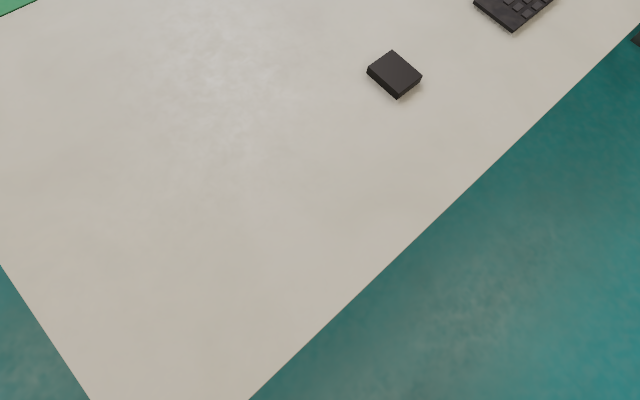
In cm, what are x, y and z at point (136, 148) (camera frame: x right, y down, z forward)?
(-44.4, -12.5, 97.3)

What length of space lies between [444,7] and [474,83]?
29.5cm

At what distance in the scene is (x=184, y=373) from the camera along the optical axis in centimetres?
79.1

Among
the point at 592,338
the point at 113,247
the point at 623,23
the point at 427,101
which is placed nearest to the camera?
the point at 113,247

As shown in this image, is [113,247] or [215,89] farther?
[215,89]

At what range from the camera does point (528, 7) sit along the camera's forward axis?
4.139 feet

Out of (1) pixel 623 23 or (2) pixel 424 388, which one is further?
(2) pixel 424 388

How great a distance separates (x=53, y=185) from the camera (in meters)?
0.918

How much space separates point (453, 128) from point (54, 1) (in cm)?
116.3

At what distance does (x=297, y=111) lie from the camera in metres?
1.056

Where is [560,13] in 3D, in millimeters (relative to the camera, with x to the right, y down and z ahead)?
(774, -600, 1293)

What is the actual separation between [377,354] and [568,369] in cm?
78.1

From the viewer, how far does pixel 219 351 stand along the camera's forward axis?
2.666ft

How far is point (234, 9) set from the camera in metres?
1.175

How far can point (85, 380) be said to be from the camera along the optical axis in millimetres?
772

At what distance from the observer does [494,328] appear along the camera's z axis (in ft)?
5.441

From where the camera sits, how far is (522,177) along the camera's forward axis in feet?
6.418

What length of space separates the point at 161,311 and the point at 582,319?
1.709 m

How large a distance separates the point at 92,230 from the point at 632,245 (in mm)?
2188

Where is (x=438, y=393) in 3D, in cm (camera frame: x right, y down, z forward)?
(45.5, 74.2, 154.2)

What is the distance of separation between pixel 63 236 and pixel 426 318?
1325 mm

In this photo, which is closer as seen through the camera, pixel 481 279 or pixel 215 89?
pixel 215 89

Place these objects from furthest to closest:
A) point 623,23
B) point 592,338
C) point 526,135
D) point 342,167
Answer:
point 526,135
point 592,338
point 623,23
point 342,167
